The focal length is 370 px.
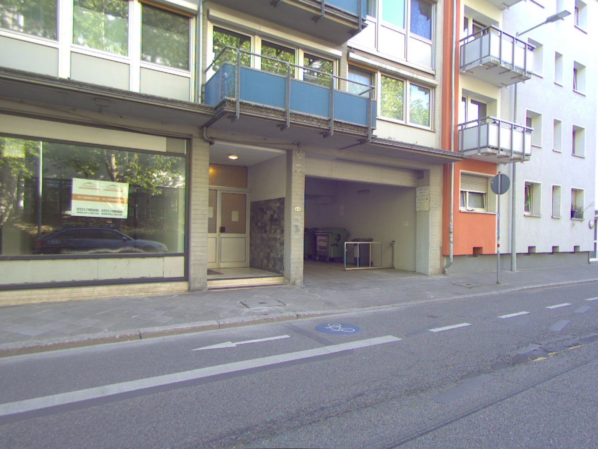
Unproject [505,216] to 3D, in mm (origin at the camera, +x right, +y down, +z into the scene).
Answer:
(7860, -296, 14252)

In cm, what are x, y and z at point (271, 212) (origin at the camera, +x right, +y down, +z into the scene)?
(-76, -32, 1007)

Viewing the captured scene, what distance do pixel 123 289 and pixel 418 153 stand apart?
8.61 metres

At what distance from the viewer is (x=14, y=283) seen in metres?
6.51

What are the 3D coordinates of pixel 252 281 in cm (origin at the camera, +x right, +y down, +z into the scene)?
(-116, 136, 914)

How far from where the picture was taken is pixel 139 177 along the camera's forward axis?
40.1ft

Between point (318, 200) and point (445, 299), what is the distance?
960cm

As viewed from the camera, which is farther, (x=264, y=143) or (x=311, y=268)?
(x=311, y=268)

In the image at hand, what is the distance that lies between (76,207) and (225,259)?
15.6ft

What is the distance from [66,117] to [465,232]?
12.1 m

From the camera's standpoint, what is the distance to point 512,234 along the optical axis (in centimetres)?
1455

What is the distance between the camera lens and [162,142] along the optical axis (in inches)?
310

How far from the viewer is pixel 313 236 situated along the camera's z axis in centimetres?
1657

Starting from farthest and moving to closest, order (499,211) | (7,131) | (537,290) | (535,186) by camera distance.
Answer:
(535,186), (499,211), (537,290), (7,131)

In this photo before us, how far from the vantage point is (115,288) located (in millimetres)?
7379

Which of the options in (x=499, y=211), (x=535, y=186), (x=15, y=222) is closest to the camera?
(x=15, y=222)

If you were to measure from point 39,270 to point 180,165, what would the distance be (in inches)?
139

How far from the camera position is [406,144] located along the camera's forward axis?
1027 cm

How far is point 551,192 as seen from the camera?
54.2 ft

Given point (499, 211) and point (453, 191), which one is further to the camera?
point (499, 211)

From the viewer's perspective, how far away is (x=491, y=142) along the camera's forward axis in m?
11.9

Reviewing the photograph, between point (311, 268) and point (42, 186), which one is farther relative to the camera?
point (42, 186)

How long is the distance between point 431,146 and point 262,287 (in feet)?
21.0
